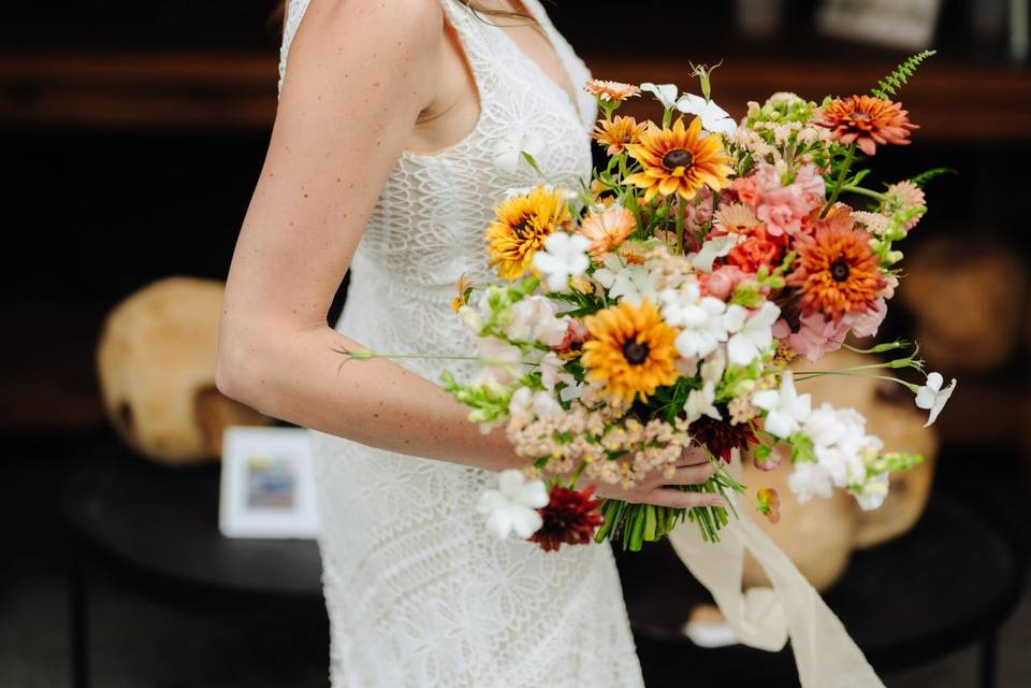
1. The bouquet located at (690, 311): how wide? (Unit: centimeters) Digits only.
34.1
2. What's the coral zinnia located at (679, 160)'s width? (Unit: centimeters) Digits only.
7.0
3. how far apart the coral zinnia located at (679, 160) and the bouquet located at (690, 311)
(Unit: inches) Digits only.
5.1
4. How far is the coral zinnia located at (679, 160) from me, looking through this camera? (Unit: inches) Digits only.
57.3
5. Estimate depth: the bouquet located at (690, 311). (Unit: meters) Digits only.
1.380
